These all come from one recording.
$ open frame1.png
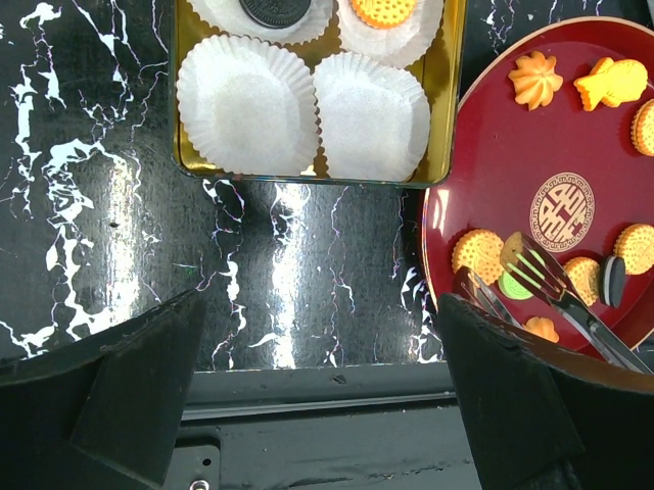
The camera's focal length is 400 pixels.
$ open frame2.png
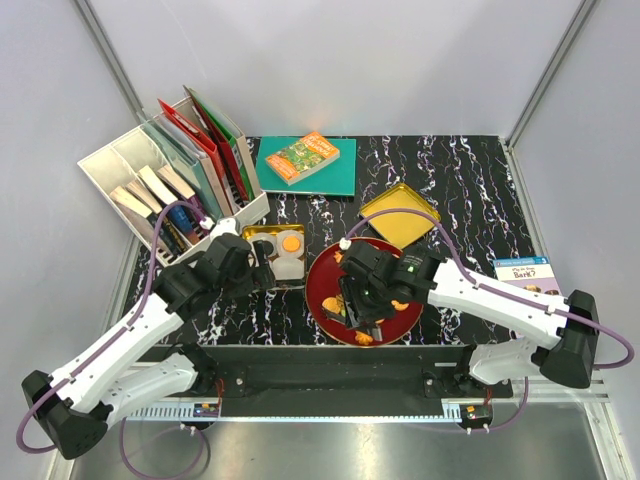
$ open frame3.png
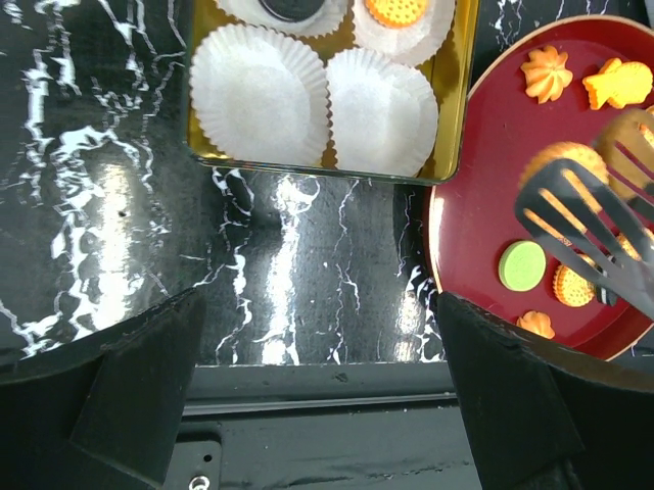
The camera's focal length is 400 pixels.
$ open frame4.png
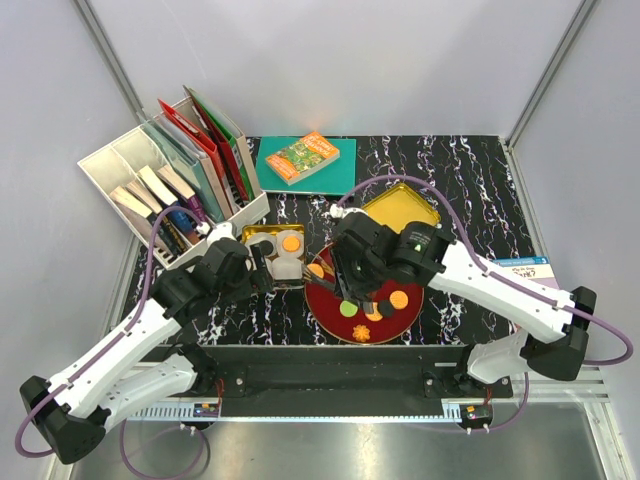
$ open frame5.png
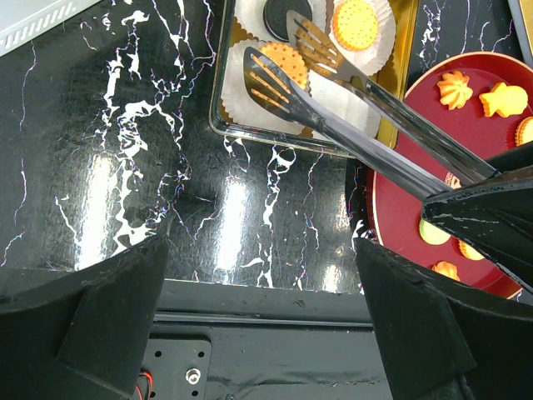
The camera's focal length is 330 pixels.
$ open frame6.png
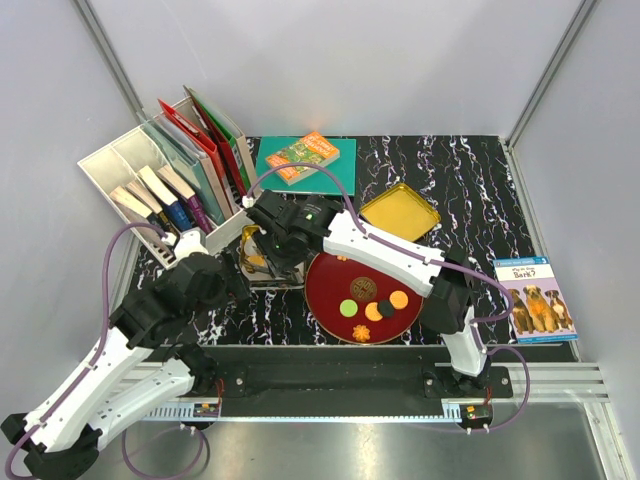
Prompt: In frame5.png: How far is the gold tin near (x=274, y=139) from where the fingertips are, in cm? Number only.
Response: 15.5

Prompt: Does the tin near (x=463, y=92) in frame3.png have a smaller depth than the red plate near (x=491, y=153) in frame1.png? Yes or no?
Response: yes

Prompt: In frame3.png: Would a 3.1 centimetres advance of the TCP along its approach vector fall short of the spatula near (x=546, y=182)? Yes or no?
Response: yes

